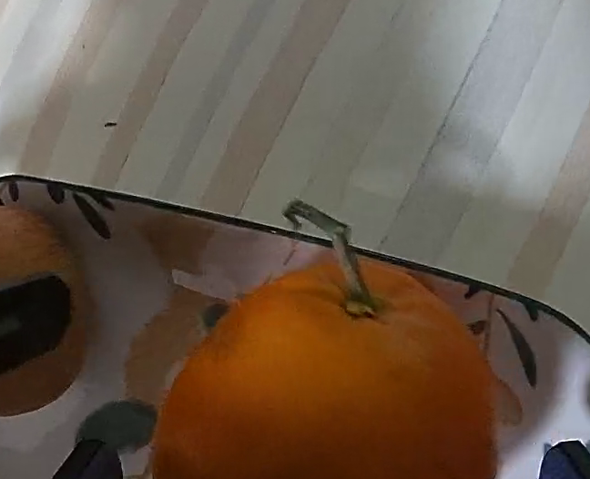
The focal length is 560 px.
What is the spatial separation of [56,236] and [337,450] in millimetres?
119

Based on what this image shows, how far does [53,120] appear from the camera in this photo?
0.20 metres

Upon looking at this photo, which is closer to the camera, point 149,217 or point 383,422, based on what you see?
point 383,422

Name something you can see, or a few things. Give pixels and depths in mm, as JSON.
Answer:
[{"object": "orange", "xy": [324, 448], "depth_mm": 94}]

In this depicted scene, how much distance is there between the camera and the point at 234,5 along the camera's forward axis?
0.18 meters

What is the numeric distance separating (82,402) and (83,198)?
0.250 feet

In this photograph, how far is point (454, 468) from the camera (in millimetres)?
98

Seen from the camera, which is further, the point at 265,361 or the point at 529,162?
the point at 529,162

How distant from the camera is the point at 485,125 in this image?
0.16m

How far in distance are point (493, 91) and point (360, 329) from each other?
0.10m

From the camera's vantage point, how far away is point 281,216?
0.583 ft

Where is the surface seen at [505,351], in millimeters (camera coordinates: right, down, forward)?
(55, 29, 139)

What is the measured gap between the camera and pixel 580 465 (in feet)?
0.29

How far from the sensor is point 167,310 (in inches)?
7.02

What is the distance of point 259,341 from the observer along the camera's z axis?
104mm

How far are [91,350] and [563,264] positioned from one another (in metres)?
0.16

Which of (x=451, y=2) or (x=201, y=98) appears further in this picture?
(x=201, y=98)

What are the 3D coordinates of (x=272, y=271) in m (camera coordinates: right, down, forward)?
(-0.006, 0.009, 0.156)
